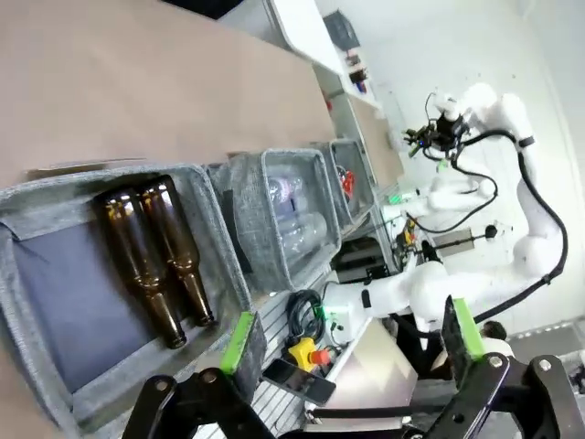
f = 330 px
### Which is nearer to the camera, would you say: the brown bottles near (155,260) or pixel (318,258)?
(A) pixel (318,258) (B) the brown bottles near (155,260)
B

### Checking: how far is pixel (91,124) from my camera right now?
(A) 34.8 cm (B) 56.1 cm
A

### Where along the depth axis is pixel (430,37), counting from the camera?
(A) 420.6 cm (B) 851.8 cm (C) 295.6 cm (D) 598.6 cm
C

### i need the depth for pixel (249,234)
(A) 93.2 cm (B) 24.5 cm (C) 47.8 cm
C

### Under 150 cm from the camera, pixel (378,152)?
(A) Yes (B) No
B

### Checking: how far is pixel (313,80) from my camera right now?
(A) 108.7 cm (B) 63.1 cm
A

